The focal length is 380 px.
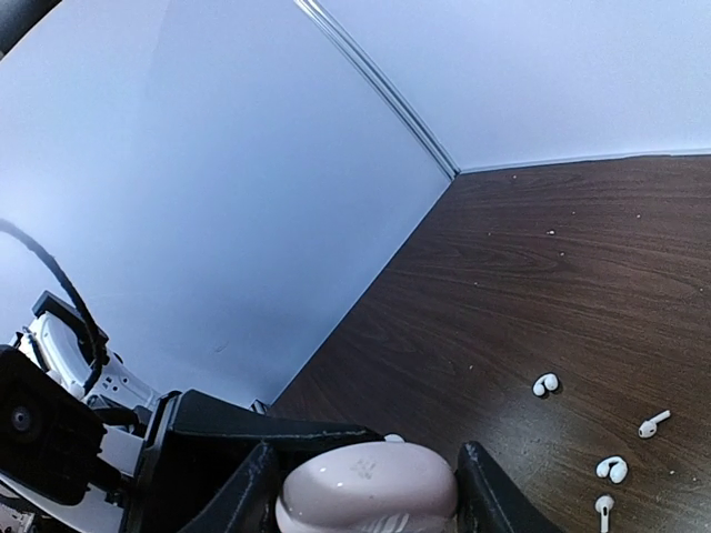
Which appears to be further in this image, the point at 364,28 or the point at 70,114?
the point at 364,28

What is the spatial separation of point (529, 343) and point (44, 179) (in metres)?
0.850

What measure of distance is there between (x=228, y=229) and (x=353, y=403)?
0.407 meters

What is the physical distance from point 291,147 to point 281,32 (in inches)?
10.61

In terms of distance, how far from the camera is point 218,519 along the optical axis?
0.057 metres

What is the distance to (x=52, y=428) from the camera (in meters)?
0.080

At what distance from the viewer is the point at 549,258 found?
0.485m

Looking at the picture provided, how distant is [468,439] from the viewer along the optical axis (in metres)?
0.381

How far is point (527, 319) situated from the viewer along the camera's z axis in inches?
17.51

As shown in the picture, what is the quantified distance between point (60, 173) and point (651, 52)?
3.242 feet

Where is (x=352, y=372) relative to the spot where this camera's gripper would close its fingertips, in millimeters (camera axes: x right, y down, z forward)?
(-15, 129, 530)

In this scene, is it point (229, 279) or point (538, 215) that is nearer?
point (538, 215)

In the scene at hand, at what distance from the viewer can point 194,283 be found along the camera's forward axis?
689 mm

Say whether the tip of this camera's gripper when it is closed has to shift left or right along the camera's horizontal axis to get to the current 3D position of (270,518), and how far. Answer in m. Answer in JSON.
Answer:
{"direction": "left", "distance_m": 0.025}

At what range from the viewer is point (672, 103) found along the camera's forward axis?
37.5 centimetres

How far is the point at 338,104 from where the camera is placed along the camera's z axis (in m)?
0.788

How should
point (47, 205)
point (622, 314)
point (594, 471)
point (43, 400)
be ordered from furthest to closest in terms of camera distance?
point (47, 205) > point (622, 314) > point (594, 471) > point (43, 400)

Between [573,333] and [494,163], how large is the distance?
0.509 meters

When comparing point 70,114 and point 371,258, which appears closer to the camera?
point 70,114

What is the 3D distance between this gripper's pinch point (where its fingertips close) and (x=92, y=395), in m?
0.276

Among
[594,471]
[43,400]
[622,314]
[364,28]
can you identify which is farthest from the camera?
[364,28]

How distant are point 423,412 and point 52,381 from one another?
438mm

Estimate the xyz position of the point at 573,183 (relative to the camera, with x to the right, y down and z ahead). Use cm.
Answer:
(35.3, -13.3, 54.8)

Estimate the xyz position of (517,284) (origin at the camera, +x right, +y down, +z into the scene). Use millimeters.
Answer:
(219, 29, 498)

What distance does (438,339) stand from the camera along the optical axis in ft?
1.759

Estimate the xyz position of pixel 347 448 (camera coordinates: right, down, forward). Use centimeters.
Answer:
(-0.3, 4.4, 8.3)

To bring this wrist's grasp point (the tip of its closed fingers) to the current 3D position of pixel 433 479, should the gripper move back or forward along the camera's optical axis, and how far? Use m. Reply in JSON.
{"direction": "back", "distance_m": 0.017}
